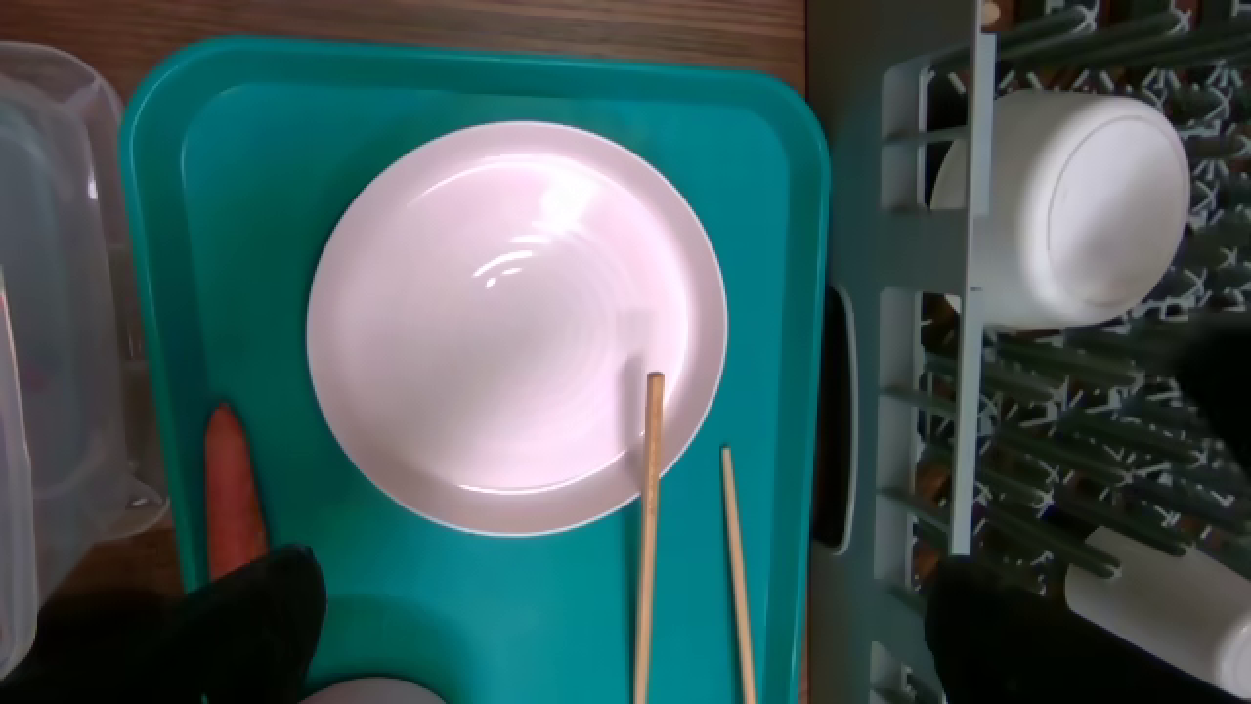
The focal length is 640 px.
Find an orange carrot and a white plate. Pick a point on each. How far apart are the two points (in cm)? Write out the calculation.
Orange carrot: at (237, 521), depth ≈ 26.5 cm
White plate: at (518, 286), depth ≈ 29.6 cm
Offset in the image plane ≈ 15.2 cm
Depth offset = 29.6 − 26.5 = 3.1 cm
Distance = √(offset in the image plane² + depth offset²) = √(15.2² + 3.1²) = 15.5 cm
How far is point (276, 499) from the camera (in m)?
0.28
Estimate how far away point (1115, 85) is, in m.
0.36
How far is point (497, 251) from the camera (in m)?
0.29
